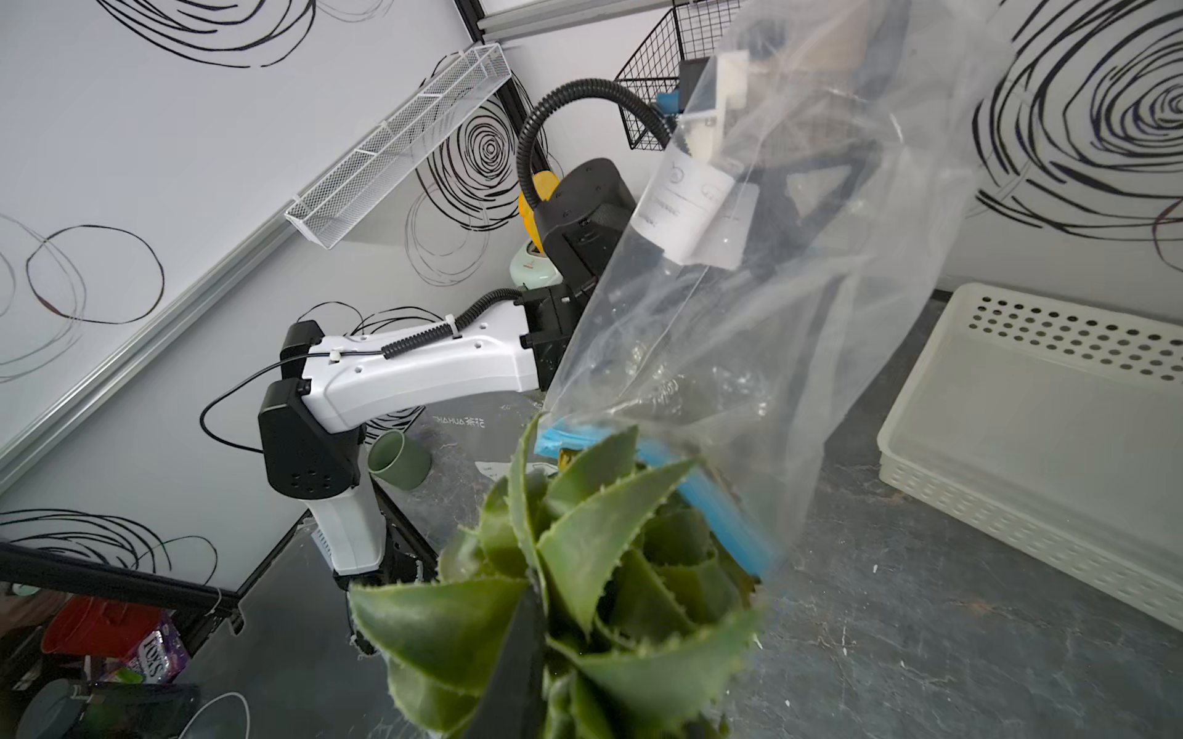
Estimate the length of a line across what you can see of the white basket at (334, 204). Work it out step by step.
Actual span ≈ 10.0 cm
Opposite edges: (382, 120), (421, 161)
Apparent span = √((421 − 382)² + (161 − 120)²) = 57 px
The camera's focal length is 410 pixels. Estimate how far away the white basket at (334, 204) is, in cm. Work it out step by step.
Depth = focal length × actual span ÷ apparent span = 410 × 10.0 ÷ 57 = 71.9 cm
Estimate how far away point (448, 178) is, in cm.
83.6
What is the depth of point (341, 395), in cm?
32.5
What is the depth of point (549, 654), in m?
0.071
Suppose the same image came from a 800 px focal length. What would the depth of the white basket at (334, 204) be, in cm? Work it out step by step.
Depth = focal length × actual span ÷ apparent span = 800 × 10.0 ÷ 57 = 140.4 cm
